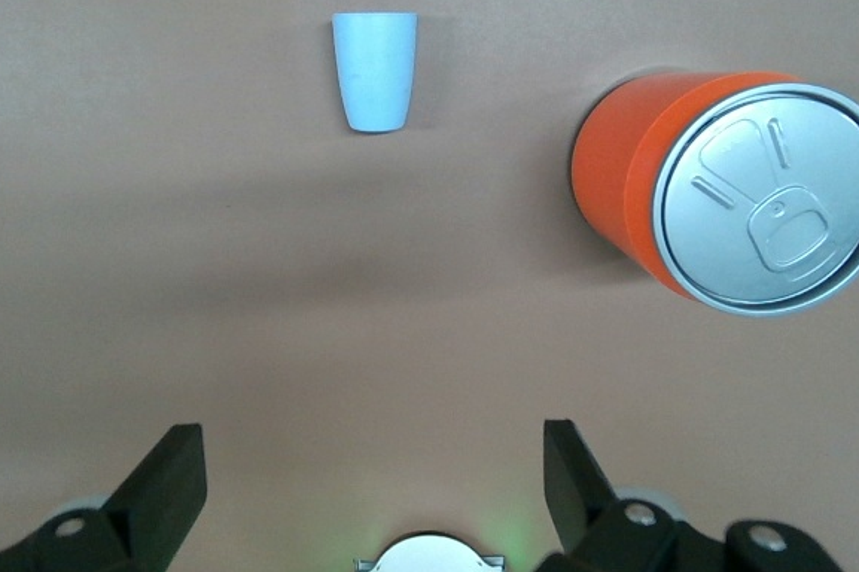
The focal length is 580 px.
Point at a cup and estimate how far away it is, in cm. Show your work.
Pixel: (374, 42)
Endpoints: (374, 12), (374, 131)
Size in pixels = 131 - 12 = 119 px
Actual size ~ 10.8 cm
Distance = focal length * actual size / size in pixels = 580 * 10.8 / 119 = 52.6 cm
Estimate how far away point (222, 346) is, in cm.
65.0
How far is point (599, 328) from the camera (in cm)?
63.2
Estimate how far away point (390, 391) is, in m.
0.658
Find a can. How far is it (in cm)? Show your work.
Pixel: (734, 183)
Endpoints: (727, 73), (727, 312)
Size in pixels = 312 - 73 = 239 px
Actual size ~ 17.1 cm
Distance = focal length * actual size / size in pixels = 580 * 17.1 / 239 = 41.5 cm
